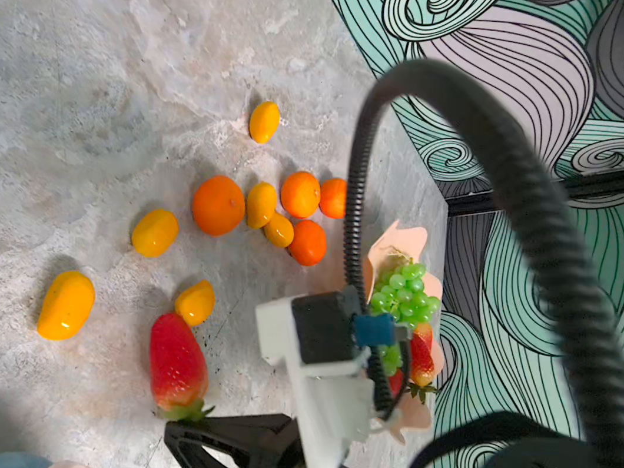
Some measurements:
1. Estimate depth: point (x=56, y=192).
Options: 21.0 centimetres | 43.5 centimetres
21.0 centimetres
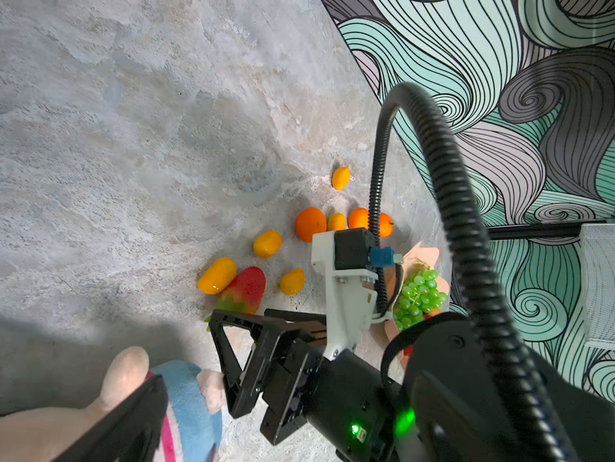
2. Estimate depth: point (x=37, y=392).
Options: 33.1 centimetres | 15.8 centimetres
15.8 centimetres
